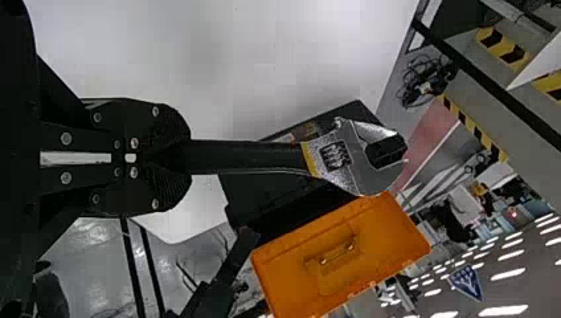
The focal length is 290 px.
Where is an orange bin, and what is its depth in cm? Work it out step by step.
Location: (351, 248)
Opposite edges: (264, 294), (410, 221)
Size in the image = √((410 - 264)² + (294 - 221)²) = 163 px
True size ≈ 36.4 cm
Depth = focal length · true size / size in the image = 290 · 36.4 / 163 = 64.8 cm
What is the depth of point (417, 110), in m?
2.705
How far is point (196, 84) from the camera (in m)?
0.391
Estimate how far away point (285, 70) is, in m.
0.447
